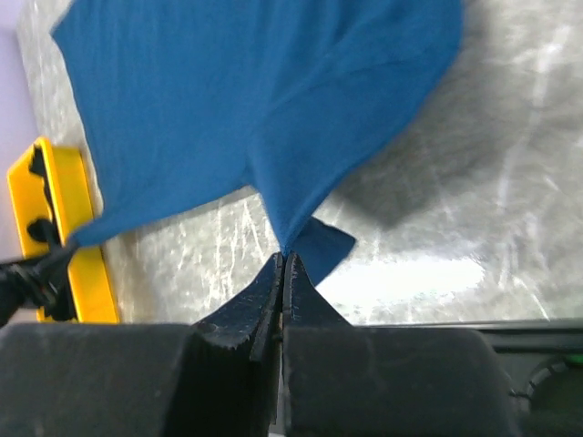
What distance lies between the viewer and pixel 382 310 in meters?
0.318

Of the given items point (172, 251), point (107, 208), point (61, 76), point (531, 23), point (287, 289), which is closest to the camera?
point (287, 289)

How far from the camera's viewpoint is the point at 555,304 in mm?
238

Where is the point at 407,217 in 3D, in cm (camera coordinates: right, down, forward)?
(8.9, 0.0, 29.2)

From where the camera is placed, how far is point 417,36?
25.4 cm

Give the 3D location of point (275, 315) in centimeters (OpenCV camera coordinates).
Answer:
(-0.6, 2.4, 8.9)

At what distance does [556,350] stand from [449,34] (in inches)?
8.92

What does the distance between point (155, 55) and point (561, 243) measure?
1.601 feet

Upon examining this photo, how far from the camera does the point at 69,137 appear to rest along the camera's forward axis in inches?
26.49

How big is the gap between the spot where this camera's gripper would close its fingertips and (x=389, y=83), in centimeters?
17.2

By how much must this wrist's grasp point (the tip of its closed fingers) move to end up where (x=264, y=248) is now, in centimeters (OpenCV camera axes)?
(-3.3, 1.6, 24.7)

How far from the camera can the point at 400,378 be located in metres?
0.031

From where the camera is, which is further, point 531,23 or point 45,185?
point 45,185

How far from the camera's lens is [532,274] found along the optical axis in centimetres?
24.3

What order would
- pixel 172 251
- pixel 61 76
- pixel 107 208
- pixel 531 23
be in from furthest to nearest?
pixel 61 76 → pixel 107 208 → pixel 172 251 → pixel 531 23

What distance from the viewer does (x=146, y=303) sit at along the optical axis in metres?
0.580

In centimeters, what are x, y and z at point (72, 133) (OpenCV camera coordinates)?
(-42.4, -15.6, 66.4)

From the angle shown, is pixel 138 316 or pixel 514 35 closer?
pixel 514 35

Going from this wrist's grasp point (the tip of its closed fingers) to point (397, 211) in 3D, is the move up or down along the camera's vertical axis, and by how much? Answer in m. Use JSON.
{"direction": "up", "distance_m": 0.023}

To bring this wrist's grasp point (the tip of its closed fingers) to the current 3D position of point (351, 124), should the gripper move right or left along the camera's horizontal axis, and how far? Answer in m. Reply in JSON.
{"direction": "right", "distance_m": 0.042}

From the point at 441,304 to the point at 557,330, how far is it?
76 mm

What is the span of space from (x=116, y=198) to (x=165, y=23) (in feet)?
0.927

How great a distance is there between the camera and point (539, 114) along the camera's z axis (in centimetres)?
22.8

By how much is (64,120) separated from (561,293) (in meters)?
0.801

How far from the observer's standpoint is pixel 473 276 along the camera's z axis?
0.267 meters

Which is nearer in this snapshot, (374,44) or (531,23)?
(531,23)

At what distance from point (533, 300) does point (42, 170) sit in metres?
0.781
